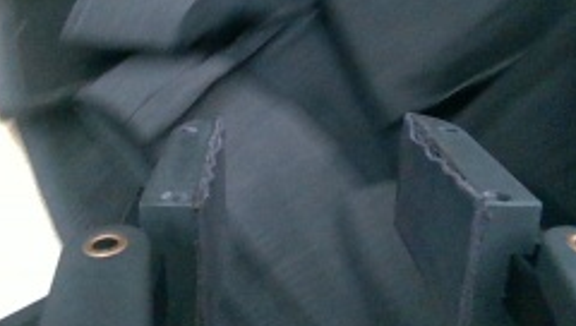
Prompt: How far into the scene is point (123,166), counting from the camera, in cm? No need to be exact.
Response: It's about 20 cm away.

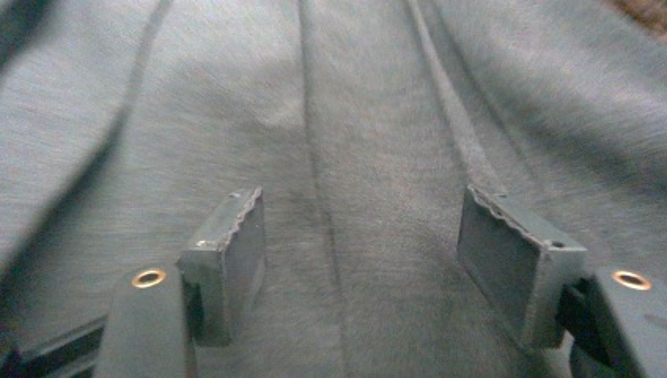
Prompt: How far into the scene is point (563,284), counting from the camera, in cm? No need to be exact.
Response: It's about 7 cm away.

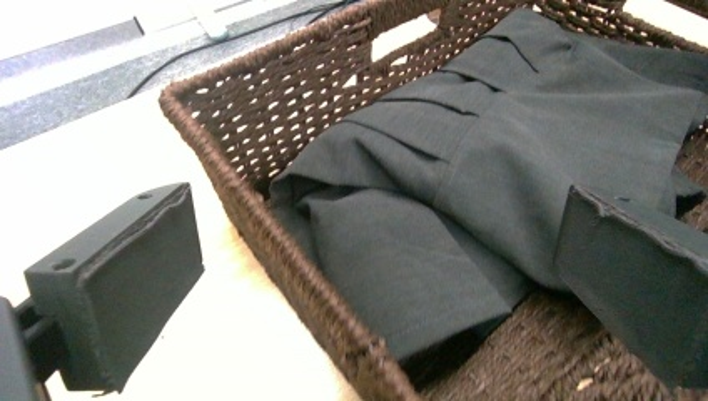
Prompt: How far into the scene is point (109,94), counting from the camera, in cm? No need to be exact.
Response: It's about 129 cm away.

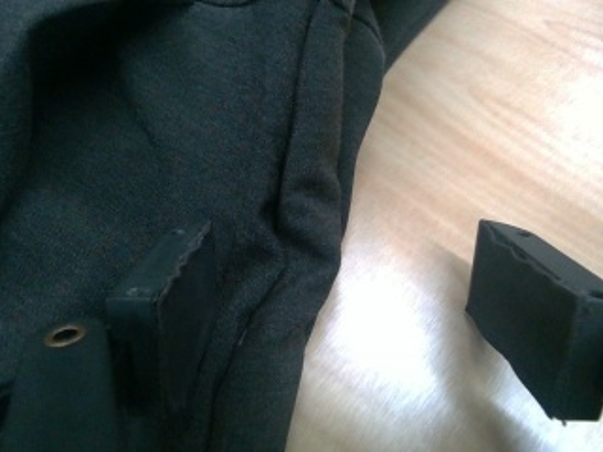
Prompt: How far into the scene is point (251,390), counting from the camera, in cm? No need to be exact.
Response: It's about 8 cm away.

